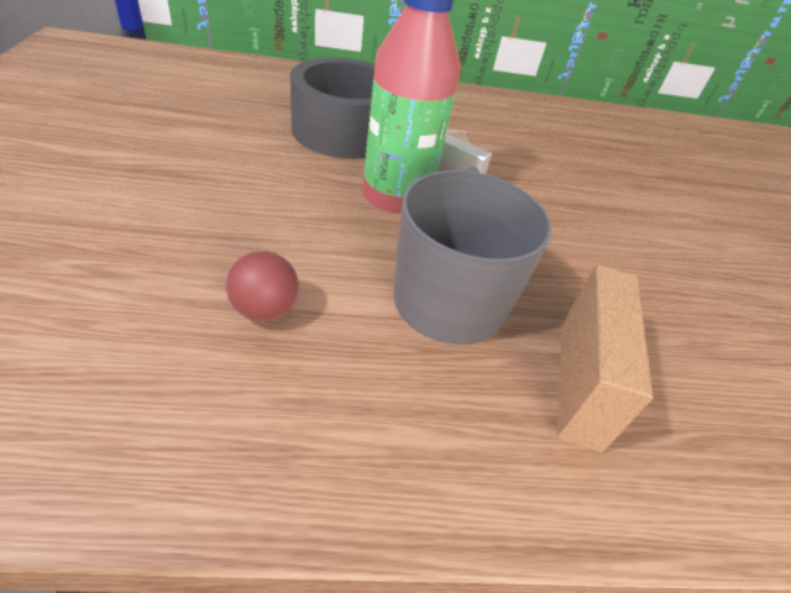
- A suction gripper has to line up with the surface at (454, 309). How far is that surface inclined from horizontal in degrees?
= 86
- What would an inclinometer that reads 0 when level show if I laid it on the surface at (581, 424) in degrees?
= 90
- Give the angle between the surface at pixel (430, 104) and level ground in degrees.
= 89
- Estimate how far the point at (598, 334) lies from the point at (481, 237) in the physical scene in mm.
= 109
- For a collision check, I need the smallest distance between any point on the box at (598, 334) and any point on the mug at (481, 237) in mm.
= 33
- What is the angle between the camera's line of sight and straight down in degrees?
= 45
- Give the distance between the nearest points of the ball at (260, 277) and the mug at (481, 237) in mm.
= 57
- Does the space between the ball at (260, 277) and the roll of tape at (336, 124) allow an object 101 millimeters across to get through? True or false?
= True
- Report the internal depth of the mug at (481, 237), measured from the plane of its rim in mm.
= 68
